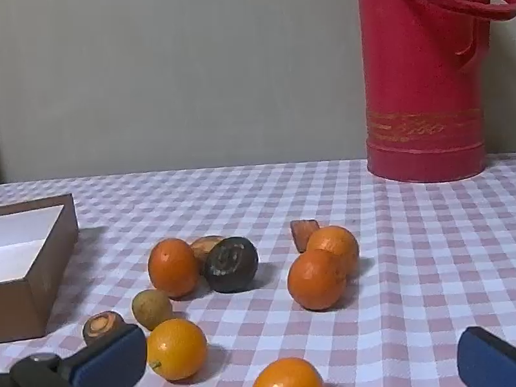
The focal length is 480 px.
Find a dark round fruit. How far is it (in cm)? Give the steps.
Position in the image: (231, 266)
Edge pixels: (230, 237), (230, 292)
Apparent size = 292 − 237 = 55 px
Actual size ≈ 4.0 cm
Distance = focal length × actual size / apparent size = 480 × 4.0 / 55 = 34.9 cm
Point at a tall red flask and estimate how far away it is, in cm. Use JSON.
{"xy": [424, 32], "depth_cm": 47.5}
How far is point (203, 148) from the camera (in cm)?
70.4
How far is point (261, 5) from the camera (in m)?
0.626
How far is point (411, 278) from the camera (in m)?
0.329
